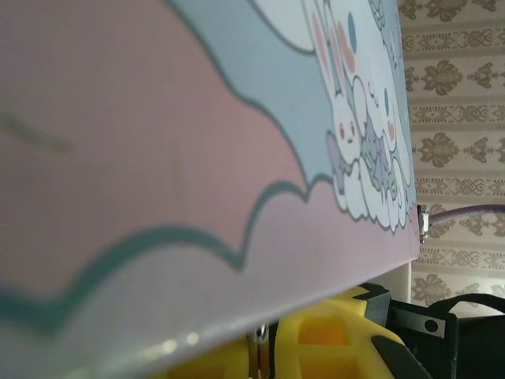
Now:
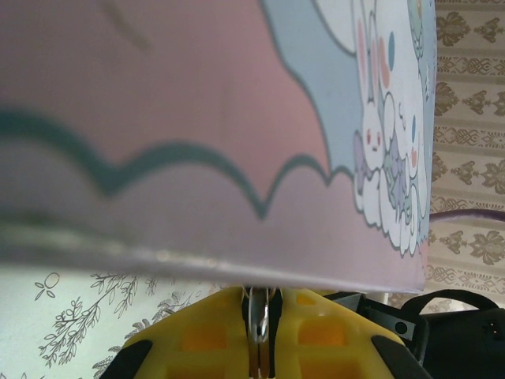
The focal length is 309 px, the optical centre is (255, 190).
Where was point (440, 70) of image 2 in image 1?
[440, 48]
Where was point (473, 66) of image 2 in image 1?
[475, 39]
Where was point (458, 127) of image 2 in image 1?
[465, 104]
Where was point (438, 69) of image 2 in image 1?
[438, 47]
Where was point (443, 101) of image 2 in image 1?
[447, 79]
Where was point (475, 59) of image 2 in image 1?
[476, 31]
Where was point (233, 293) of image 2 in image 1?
moved
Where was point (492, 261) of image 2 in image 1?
out of view
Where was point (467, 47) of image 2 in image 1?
[466, 20]
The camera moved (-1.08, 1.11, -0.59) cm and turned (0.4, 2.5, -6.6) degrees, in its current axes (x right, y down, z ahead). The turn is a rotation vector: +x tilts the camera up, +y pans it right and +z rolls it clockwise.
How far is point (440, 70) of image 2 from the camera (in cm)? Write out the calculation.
Match in image 1: (440, 48)
Lens distortion: small
With the camera's turn undone = (440, 48) rotated by (-0.4, -2.5, 6.6) degrees = (436, 75)
Shift in y = 75 - 70 = 5 px, too small to triangulate
Depth by eye ~ 61.9 cm
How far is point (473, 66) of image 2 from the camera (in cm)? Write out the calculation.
Match in image 1: (475, 39)
Lens distortion: small
With the camera's turn undone = (475, 39) rotated by (-0.4, -2.5, 6.6) degrees = (470, 71)
Shift in y = 71 - 66 = 5 px, too small to triangulate
Depth by eye ~ 60.6 cm
